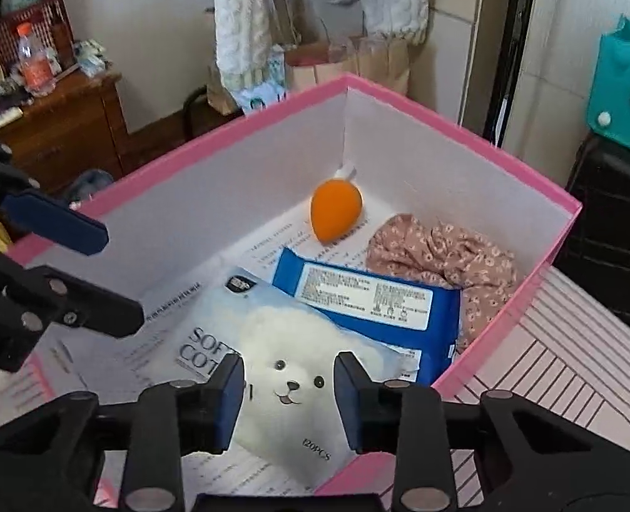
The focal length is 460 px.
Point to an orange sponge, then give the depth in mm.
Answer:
(336,218), 356 mm

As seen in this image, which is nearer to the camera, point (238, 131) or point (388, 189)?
point (238, 131)

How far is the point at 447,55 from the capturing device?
1.15 m

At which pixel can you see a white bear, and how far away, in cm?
(288, 378), 26.2 cm

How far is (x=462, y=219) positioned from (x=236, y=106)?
1211 millimetres

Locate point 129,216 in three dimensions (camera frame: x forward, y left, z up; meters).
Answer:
(0.274, 0.115, 0.025)

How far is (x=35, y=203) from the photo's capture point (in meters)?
0.17

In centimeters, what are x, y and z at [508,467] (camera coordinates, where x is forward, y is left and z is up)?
(6.4, -3.1, -3.3)

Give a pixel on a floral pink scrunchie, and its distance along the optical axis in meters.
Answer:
(444, 259), 0.320 meters

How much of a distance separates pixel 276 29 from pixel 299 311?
4.318ft

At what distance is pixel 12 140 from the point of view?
840 millimetres

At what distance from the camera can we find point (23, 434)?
6.9 centimetres

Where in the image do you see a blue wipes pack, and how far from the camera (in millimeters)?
(369, 296), 310 millimeters

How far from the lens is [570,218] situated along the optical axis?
0.829ft

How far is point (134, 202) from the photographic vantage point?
270 millimetres

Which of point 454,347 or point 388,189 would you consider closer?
point 454,347

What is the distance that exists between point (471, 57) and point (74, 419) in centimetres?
126.0

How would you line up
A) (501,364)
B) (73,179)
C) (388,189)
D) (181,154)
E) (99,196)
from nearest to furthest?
(99,196) < (181,154) < (501,364) < (388,189) < (73,179)

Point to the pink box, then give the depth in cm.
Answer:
(513, 171), 27.7 cm

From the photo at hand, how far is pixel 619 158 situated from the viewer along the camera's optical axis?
699 millimetres

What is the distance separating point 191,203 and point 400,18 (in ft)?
3.30

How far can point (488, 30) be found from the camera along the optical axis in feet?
3.51
